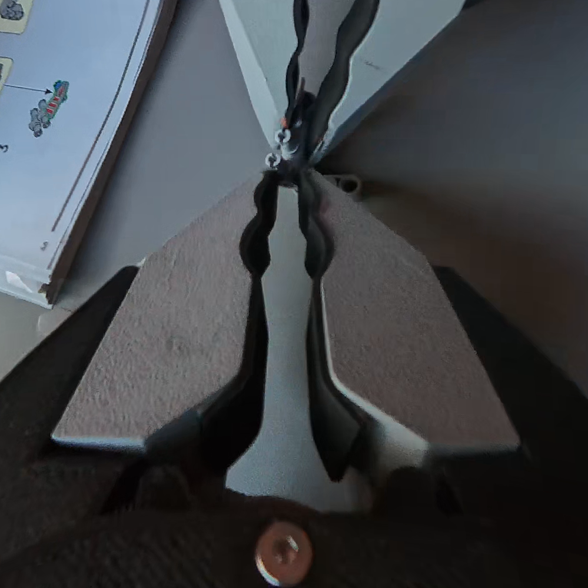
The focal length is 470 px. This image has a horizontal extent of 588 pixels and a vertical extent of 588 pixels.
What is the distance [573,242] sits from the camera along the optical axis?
0.142 meters

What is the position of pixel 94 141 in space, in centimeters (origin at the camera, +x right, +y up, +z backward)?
(-8.0, 6.3, -18.2)

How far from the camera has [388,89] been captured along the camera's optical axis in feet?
0.406

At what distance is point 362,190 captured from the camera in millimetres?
160

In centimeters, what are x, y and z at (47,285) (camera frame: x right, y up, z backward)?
(-9.1, 0.5, -17.5)

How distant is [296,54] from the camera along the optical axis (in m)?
0.116

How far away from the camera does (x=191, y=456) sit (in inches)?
2.84

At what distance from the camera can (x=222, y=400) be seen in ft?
0.239

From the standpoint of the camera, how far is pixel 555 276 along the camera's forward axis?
0.467ft

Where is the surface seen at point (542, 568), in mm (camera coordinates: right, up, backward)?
(26, -27, -55)

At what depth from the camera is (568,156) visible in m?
0.146

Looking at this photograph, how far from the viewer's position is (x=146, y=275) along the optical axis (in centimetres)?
9.4
